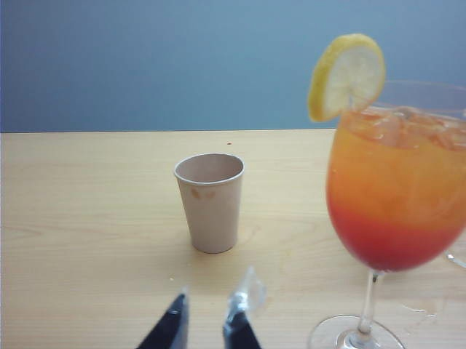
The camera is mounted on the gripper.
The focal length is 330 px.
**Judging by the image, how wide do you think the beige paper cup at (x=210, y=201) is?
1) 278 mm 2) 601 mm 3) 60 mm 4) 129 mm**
3

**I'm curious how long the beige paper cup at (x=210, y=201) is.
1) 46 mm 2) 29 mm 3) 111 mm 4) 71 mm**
3

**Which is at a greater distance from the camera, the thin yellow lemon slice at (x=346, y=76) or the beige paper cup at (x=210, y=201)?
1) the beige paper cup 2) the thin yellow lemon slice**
1

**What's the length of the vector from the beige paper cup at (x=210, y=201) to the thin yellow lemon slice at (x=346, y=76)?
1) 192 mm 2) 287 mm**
1

